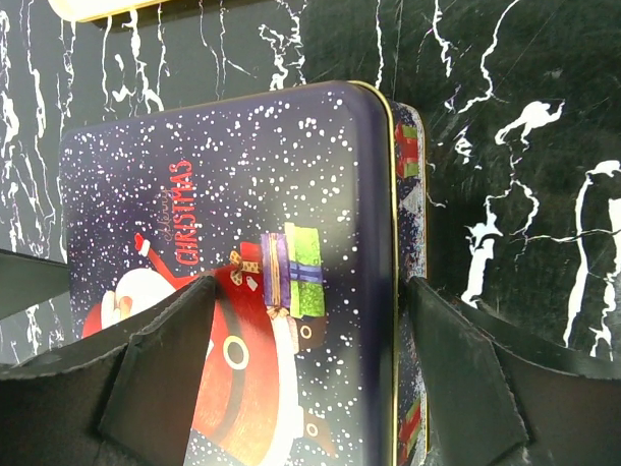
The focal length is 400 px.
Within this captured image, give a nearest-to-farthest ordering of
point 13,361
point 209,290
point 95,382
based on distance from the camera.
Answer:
point 95,382 < point 209,290 < point 13,361

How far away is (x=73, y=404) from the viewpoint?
0.06m

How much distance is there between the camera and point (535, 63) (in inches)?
5.53

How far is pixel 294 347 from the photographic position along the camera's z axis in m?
0.14

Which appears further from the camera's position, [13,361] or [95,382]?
[13,361]

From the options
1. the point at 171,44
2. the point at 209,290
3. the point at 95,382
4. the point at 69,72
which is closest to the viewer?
the point at 95,382

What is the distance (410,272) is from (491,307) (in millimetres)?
48

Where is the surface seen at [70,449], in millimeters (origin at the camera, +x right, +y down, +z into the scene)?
(-39, 35, 64)

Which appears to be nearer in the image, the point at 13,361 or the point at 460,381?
the point at 460,381

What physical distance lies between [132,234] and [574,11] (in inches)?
7.39

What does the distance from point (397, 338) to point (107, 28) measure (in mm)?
271

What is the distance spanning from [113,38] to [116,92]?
3.4cm

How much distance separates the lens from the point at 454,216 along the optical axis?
16.3 centimetres

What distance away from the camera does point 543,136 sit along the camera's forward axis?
143 millimetres

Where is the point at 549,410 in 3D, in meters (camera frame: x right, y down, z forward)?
(0.037, 0.027, 0.060)

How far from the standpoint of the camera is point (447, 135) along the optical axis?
0.525 ft

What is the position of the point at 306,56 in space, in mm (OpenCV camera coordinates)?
(-2, -84, 189)

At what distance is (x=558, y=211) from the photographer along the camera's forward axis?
14.3cm

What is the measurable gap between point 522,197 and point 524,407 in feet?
0.34

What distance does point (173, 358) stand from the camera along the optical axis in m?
0.11

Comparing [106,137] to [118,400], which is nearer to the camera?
[118,400]

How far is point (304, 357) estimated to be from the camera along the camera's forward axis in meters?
0.13

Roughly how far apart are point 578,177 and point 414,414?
0.340ft
